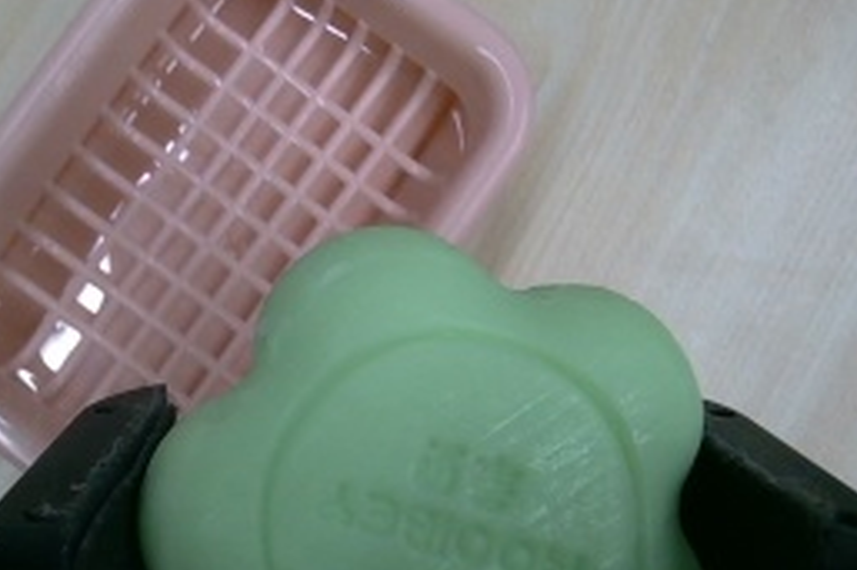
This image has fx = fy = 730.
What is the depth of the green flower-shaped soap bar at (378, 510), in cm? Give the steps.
Physical size ≈ 5.7 cm
Edge pixels: (144, 518), (674, 501)
Size in the image = sqrt((674 - 144)^2 + (518 - 501)^2) = 530 px
Depth = focal length * physical size / size in the image = 730 * 5.7 / 530 = 7.9 cm
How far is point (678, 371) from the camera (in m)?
0.079
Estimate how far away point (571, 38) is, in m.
0.172
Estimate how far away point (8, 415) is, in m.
0.138
